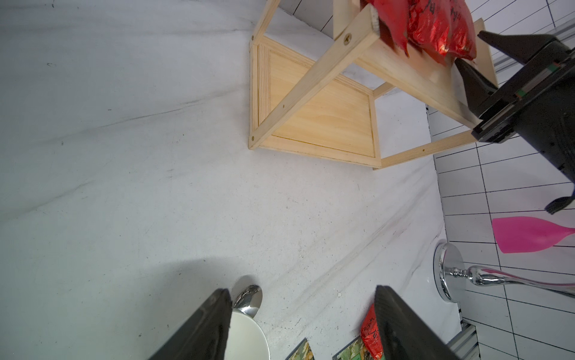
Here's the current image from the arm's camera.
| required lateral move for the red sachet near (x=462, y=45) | right |
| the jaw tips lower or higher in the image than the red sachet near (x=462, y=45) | lower |
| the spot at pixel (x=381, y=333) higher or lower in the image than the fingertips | lower |
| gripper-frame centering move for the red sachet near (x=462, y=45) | right 17.3 centimetres / up 11.1 centimetres |
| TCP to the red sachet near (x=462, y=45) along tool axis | 18.7 centimetres |
